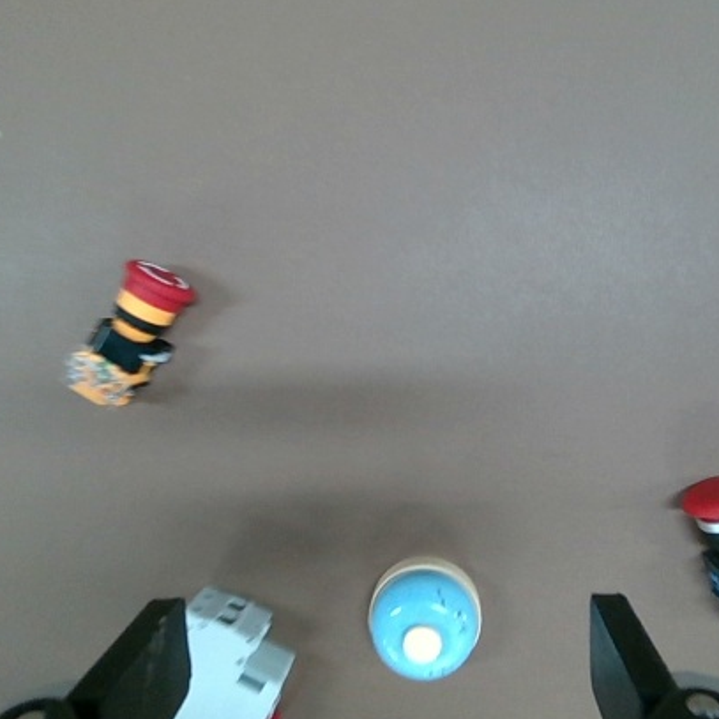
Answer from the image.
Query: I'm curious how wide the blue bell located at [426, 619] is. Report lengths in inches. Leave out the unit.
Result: 2.4
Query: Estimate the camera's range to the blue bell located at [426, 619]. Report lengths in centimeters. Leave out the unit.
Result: 36.3
